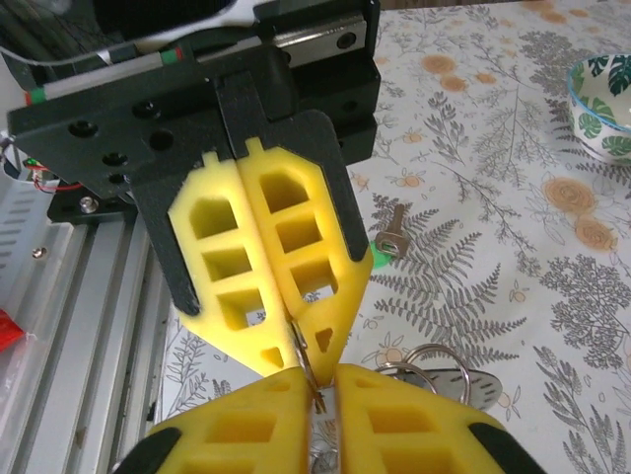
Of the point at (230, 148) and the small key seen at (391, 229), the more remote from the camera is the small key seen at (391, 229).
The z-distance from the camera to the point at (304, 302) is 9.7cm.
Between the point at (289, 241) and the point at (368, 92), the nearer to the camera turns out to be the point at (289, 241).
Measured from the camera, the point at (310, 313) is 9.7cm away.
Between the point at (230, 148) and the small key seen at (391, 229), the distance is 21.7cm.
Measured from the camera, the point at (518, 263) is 28.0cm away.
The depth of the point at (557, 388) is 22.8cm.
